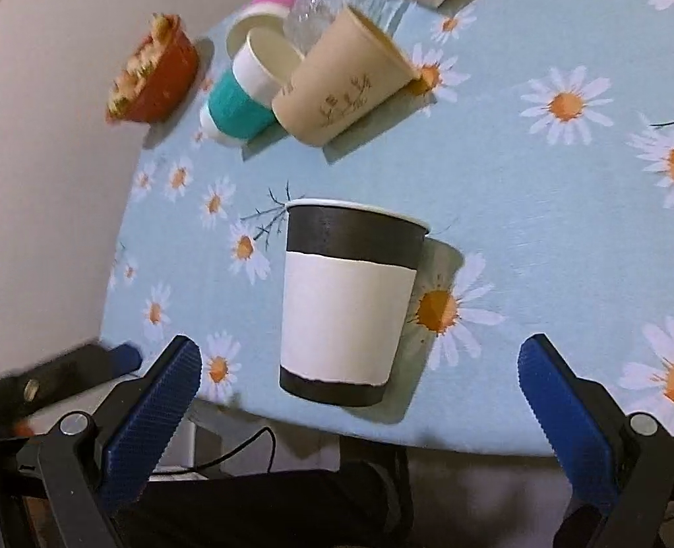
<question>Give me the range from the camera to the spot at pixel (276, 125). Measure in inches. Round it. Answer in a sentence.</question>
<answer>In this image, the depth of the spot at pixel (276, 125) is roughly 13 inches.</answer>
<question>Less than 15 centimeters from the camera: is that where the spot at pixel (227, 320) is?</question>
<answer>no</answer>
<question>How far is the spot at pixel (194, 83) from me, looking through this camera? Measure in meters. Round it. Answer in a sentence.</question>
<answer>The camera sees the spot at pixel (194, 83) at a depth of 0.49 meters.</answer>
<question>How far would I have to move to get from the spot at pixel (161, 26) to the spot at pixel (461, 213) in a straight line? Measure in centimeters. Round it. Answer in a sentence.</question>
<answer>The real-world distance between the spot at pixel (161, 26) and the spot at pixel (461, 213) is approximately 52 centimeters.</answer>
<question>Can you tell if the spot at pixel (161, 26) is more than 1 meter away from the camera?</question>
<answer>no</answer>
